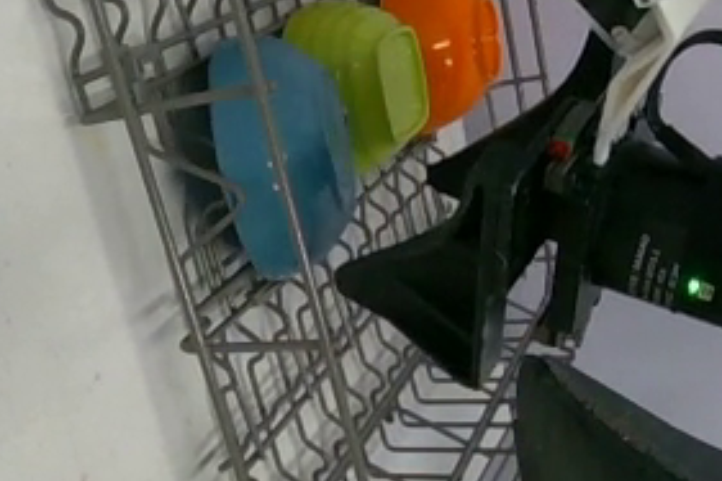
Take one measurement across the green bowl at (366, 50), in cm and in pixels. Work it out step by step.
Real size ≈ 8.7 cm
Edges: (331, 1), (408, 141)
Size in the image = √((408 - 331)² + (141 - 1)²) = 160 px
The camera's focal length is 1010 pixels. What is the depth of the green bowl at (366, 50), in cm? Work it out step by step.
Depth = focal length × real size / size in the image = 1010 × 8.7 / 160 = 54.9 cm
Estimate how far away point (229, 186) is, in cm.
42.2
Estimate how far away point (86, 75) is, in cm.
39.7
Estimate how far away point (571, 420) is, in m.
0.121
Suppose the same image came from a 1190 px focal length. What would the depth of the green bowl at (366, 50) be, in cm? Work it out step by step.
Depth = focal length × real size / size in the image = 1190 × 8.7 / 160 = 64.7 cm
